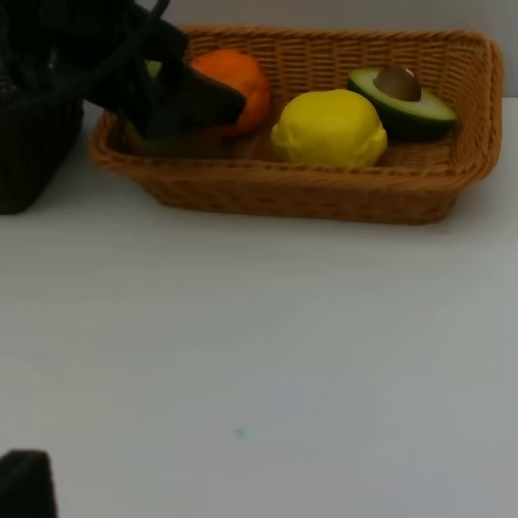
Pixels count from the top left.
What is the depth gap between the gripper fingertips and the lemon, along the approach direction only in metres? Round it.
Roughly 0.44 m.

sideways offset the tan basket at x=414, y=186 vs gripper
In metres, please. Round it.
0.05 m to the right.

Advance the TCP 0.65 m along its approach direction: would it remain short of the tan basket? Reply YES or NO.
NO.

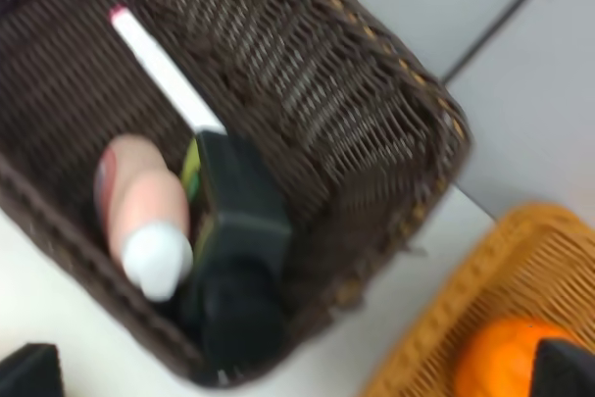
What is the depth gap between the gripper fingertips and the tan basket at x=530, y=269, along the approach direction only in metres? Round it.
Roughly 0.21 m.

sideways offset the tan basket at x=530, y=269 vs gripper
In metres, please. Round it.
0.14 m to the right.

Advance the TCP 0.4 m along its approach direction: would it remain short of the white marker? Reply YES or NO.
NO.

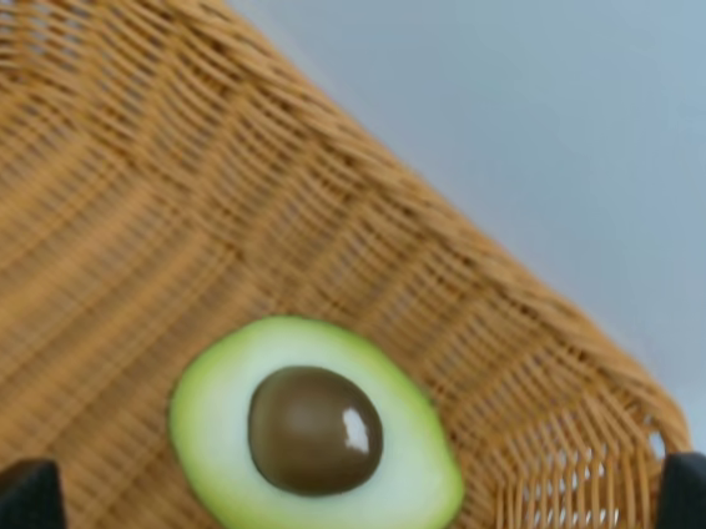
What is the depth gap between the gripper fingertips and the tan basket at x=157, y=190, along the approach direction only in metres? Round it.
Roughly 0.15 m.

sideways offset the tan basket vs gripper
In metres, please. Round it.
0.07 m to the left.

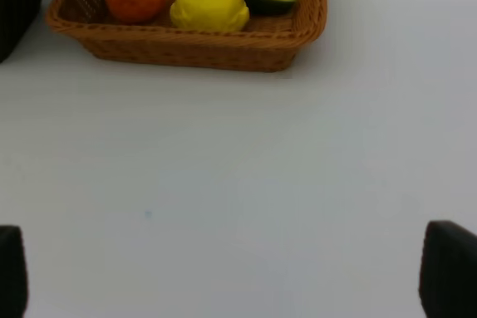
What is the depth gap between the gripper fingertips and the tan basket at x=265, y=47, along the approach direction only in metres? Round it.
Roughly 0.38 m.

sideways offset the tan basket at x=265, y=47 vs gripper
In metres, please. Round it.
0.05 m to the right.

